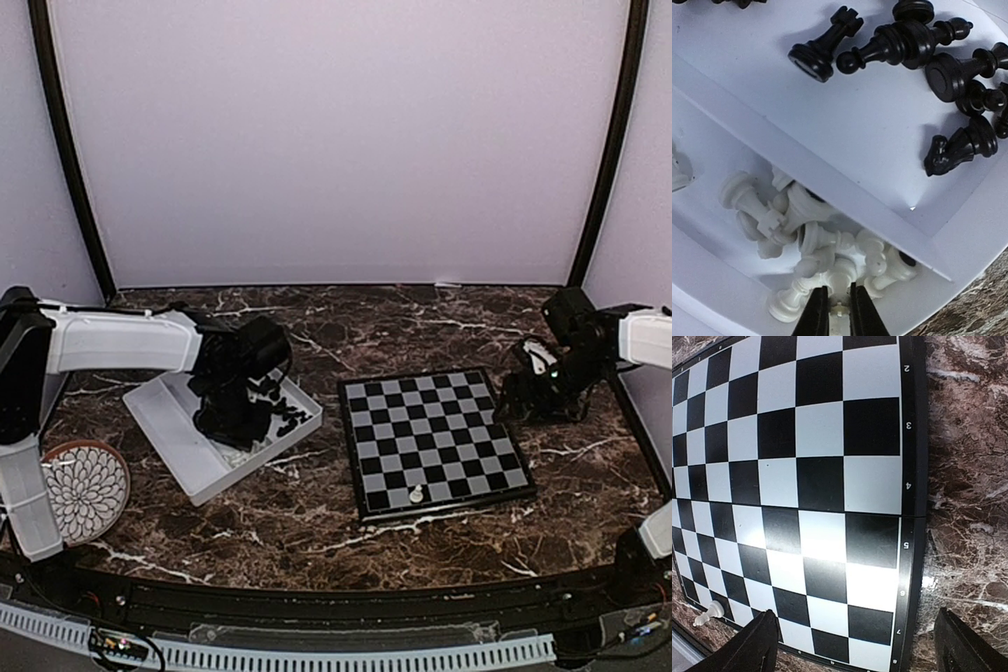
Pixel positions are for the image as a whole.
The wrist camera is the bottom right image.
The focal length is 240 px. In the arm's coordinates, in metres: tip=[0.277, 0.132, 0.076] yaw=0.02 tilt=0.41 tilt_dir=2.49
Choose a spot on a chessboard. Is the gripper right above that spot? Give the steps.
Chessboard: at (819, 476)
Where the gripper would land: (883, 576)
Offset right in the picture ≈ -0.039 m
Offset up in the picture ≈ 0.059 m
Picture right, in the arm's axes = (cos(yaw), sin(yaw)) = (cos(0.02), sin(0.02)) = (1.000, 0.020)
Picture up, in the arm's axes = (-sin(yaw), cos(yaw)) = (-0.020, 1.000)
Move = offset right × picture right + offset up × picture up = -0.039 × (1.000, 0.020) + 0.059 × (-0.020, 1.000) = (-0.040, 0.058) m
New position = tip + move = (0.277, 0.132) + (-0.040, 0.058) = (0.237, 0.190) m
Distance to move = √((-0.040)² + 0.058²) = 0.070 m
Lined up (within 0.02 m)? 0.070 ≥ 0.02, so no
